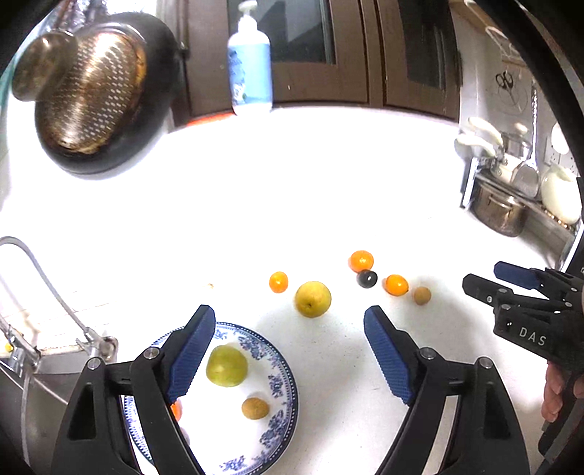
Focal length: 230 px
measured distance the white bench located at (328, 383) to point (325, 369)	2 centimeters
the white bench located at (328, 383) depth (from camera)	22 centimeters
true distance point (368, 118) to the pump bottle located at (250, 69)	21 centimeters
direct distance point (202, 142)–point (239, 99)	8 centimeters
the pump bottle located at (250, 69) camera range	22 centimeters
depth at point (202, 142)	25 centimeters
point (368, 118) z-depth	32 centimeters
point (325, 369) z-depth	23 centimeters
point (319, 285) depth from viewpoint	29 centimeters
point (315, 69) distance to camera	30 centimeters
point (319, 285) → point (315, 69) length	36 centimeters
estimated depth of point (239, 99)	25 centimeters
